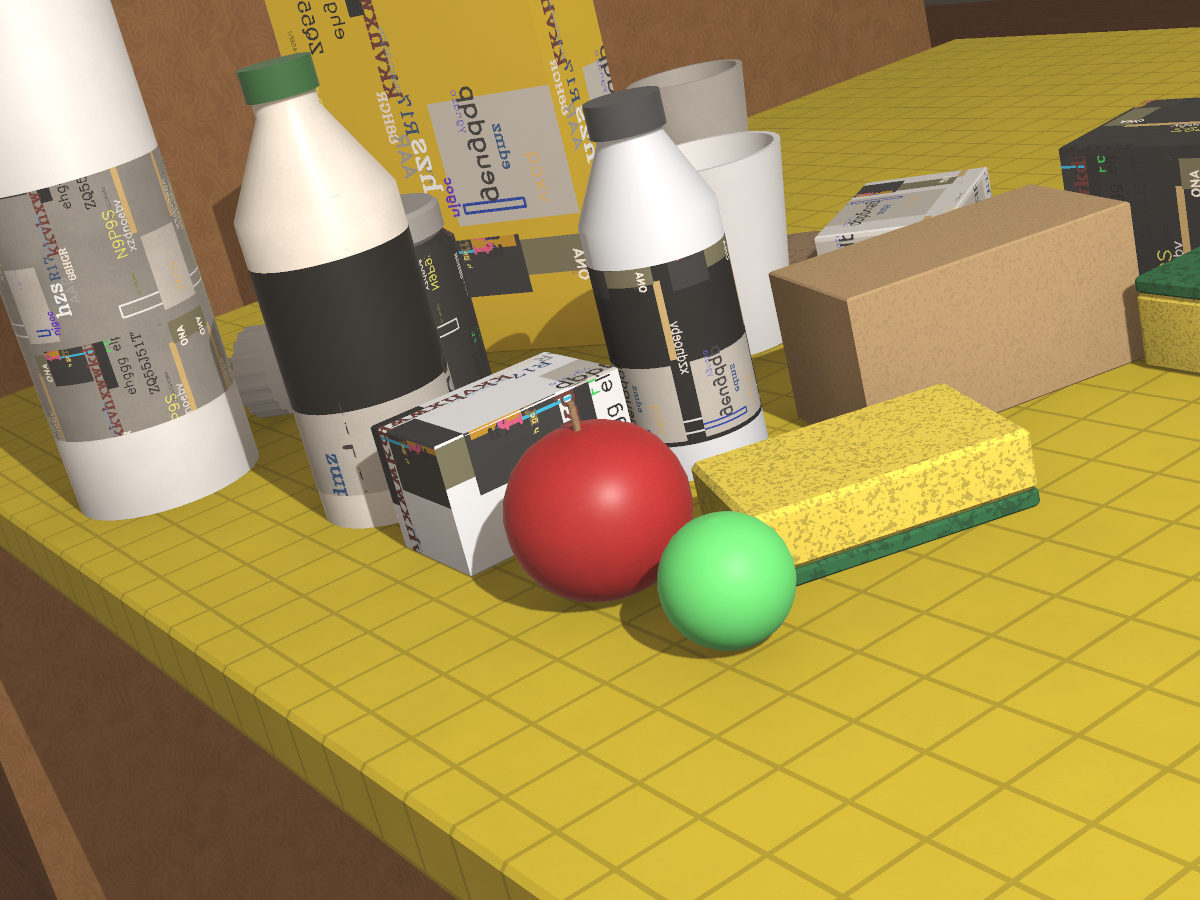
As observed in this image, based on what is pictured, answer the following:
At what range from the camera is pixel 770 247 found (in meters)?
0.78

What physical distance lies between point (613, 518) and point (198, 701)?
0.75 metres

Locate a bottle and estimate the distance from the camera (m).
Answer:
[334,286], 0.661 m

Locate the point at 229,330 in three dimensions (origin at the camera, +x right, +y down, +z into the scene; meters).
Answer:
(-0.238, -0.077, 1.089)

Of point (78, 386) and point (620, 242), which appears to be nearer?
point (620, 242)

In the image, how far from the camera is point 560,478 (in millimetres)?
550

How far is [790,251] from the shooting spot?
93.1cm

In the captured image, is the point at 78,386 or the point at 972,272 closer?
the point at 972,272

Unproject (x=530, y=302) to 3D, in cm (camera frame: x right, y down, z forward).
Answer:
(-3.6, -7.6, 87.2)

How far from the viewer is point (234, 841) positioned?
1.25m

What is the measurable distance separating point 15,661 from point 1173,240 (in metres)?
0.80

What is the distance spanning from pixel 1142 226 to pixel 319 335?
1.169ft

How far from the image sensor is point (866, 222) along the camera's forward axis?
32.67 inches

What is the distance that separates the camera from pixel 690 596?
505 millimetres

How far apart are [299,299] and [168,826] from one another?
678mm

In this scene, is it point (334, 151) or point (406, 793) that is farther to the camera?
point (334, 151)

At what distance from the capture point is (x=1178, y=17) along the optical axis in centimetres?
526.8

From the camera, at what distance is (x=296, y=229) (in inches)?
25.72
